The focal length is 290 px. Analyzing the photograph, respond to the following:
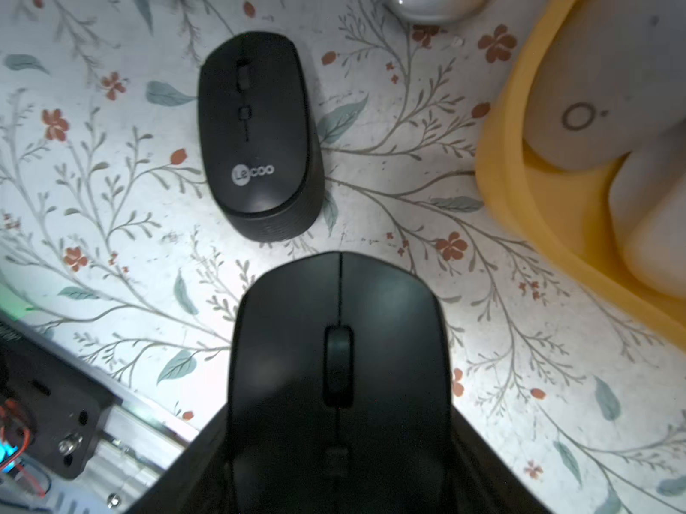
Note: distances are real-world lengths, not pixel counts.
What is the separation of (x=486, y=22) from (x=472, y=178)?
0.071m

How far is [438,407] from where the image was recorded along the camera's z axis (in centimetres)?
7.3

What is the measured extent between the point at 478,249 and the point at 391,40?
0.372ft

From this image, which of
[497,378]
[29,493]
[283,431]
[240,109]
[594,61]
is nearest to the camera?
[283,431]

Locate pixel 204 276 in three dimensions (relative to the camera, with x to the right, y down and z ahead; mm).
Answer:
(-86, 11, 179)

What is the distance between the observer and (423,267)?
0.536 feet

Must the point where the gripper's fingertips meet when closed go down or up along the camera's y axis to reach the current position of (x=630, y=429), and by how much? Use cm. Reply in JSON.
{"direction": "down", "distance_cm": 4.1}

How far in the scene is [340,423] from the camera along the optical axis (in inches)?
2.83

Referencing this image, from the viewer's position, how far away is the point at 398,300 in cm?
7.6

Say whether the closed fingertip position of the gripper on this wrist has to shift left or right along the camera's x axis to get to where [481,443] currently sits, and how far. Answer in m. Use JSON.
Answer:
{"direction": "right", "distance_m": 0.035}

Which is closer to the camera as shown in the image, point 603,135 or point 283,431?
point 283,431

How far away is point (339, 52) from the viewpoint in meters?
0.153

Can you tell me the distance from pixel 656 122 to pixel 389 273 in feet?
0.399

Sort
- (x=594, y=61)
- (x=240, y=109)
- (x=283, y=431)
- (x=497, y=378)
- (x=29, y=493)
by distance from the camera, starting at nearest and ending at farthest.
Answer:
(x=283, y=431)
(x=594, y=61)
(x=240, y=109)
(x=497, y=378)
(x=29, y=493)

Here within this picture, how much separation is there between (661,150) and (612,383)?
11.4 centimetres

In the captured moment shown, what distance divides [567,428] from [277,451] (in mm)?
180

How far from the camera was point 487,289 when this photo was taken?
0.161m

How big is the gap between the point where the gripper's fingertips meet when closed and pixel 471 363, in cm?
10.3

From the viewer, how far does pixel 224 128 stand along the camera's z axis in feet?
0.454

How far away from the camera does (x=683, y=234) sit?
0.119 m

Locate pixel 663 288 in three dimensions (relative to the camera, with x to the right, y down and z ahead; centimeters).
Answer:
(14.6, 1.3, 13.2)

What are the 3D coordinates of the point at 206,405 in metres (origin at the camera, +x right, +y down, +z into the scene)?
(-0.090, 0.092, 0.192)

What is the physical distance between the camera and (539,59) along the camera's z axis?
0.275 feet

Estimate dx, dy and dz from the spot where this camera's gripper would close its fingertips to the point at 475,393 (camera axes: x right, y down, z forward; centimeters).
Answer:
(7.7, 2.6, 7.4)

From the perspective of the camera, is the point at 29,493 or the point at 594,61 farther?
the point at 29,493

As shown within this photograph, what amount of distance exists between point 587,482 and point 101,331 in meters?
0.314
